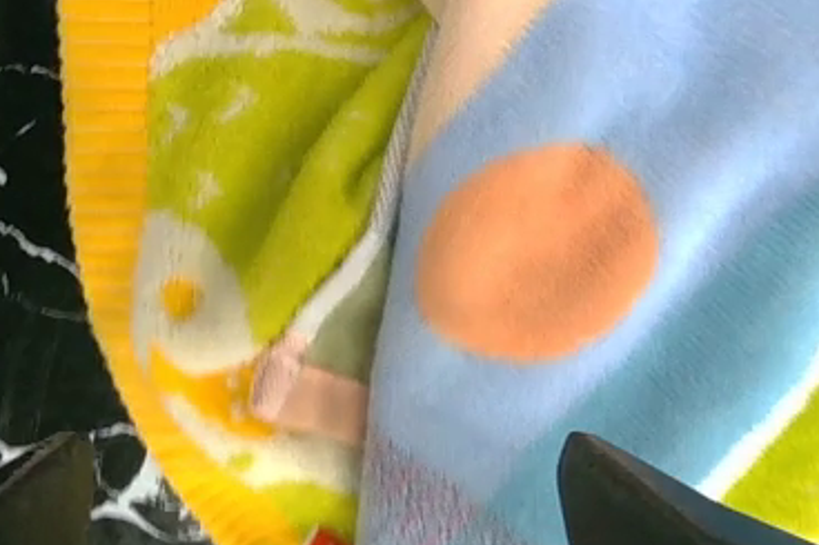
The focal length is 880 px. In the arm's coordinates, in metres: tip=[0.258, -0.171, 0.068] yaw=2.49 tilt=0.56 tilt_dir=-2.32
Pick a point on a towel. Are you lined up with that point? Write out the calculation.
Towel: at (717, 210)
Where the gripper would land: (315, 383)
Gap right in the image ~ 0.073 m
Gap up in the image ~ 0.038 m
Image right, in the arm's axes = (cos(yaw), sin(yaw)) = (cos(2.49), sin(2.49)) = (-0.795, 0.606)
Image up, in the arm's axes = (-sin(yaw), cos(yaw)) = (-0.606, -0.795)
Move = gap right * image right + gap up * image up = 0.073 * (-0.795, 0.606) + 0.038 * (-0.606, -0.795) = (-0.081, 0.014) m
Target = tip + move = (0.258, -0.171) + (-0.081, 0.014) = (0.177, -0.157) m
Length of the move = sqrt((-0.081)**2 + 0.014**2) = 0.082 m
Lined up (within 0.02 m)? 0.082 >= 0.02, so no
